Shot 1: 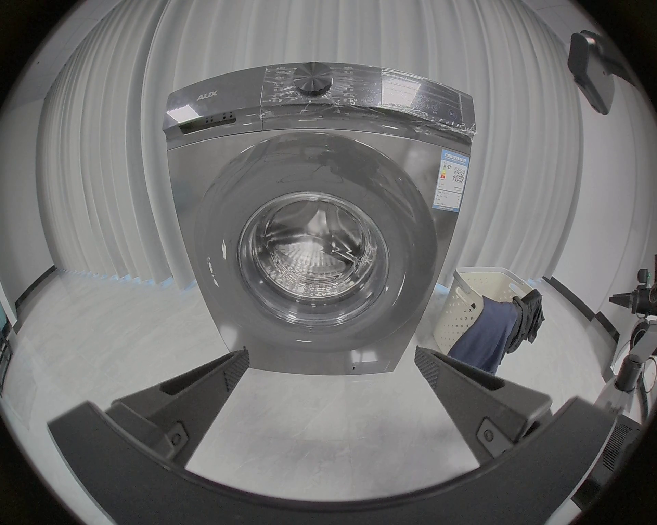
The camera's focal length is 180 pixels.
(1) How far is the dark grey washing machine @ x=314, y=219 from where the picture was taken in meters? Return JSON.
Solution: {"value_m": 0.332}
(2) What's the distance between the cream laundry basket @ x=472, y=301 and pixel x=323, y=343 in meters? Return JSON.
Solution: {"value_m": 0.520}
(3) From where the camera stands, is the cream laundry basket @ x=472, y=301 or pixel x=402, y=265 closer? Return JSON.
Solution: {"value": "pixel x=402, y=265"}
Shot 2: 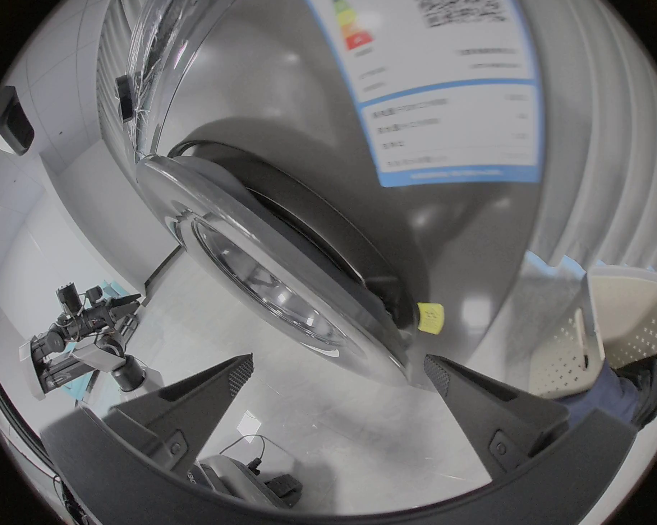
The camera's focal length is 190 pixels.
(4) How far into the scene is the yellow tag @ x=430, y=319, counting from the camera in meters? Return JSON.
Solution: {"value_m": 0.142}
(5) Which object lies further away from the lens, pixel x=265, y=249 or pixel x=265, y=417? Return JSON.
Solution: {"value": "pixel x=265, y=417"}
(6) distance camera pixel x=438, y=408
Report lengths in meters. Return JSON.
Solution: {"value_m": 0.392}
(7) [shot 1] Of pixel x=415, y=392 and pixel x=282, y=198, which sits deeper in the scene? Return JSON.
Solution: {"value": "pixel x=415, y=392"}
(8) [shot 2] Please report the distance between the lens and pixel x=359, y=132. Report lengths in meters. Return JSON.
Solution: {"value_m": 0.067}
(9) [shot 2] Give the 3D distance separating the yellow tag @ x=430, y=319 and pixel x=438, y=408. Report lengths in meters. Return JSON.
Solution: {"value_m": 0.494}
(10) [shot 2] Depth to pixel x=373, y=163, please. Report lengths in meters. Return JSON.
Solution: {"value_m": 0.075}
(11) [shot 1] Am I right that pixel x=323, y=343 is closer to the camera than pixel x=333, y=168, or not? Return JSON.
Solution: {"value": false}
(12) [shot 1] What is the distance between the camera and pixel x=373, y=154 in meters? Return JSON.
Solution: {"value_m": 0.231}
